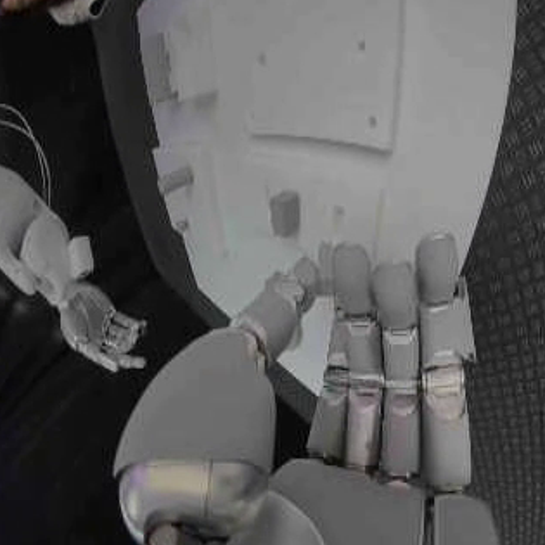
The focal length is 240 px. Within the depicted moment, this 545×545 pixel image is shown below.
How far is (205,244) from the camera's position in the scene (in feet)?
0.96

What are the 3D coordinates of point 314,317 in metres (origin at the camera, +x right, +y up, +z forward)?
(0.037, -0.032, 0.206)

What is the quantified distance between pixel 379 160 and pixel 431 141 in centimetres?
2.9

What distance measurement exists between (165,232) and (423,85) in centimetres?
48.1

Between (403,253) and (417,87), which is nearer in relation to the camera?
(417,87)

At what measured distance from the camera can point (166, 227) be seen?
17.36 inches

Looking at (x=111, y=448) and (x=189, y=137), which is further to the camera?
(x=111, y=448)

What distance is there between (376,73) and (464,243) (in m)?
0.08

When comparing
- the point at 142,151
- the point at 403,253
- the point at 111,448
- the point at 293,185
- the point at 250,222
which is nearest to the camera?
the point at 403,253

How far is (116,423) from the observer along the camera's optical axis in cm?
68.6

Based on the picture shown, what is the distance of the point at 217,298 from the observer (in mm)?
375

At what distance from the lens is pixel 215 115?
0.646 ft

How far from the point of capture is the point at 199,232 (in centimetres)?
29.0

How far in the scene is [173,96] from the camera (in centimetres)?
21.7

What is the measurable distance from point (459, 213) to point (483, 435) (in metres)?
0.14

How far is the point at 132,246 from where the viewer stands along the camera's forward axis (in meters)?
1.05

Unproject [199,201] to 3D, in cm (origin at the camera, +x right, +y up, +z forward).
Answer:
(-8.2, 6.5, 25.6)

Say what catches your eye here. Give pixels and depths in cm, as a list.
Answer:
- board [315,70]: 11.2 cm
